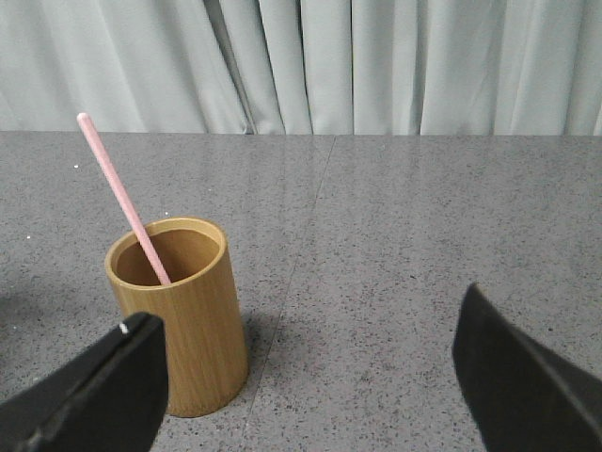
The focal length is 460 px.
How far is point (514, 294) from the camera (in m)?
0.44
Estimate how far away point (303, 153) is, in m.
0.73
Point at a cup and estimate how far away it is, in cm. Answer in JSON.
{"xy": [198, 306], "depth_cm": 30.4}
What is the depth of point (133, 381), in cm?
9.7
